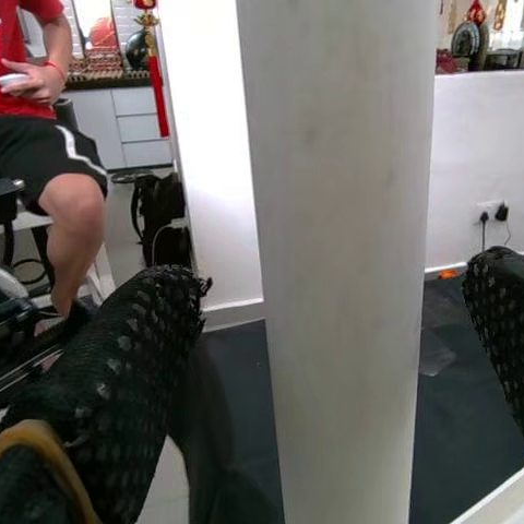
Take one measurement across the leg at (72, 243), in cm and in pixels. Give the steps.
Actual span ≈ 11.7 cm
Endpoints: (47, 247), (102, 240)
Apparent span = √((102 − 47)² + (247 − 240)²) = 55 px
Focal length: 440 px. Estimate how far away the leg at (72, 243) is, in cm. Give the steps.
Distance = focal length × actual span ÷ apparent span = 440 × 11.7 ÷ 55 = 93.6 cm
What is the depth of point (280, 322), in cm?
9.2
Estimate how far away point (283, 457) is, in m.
0.102
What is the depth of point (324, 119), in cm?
7.1
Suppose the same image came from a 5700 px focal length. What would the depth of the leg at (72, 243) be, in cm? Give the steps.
Distance = focal length × actual span ÷ apparent span = 5700 × 11.7 ÷ 55 = 1212.5 cm
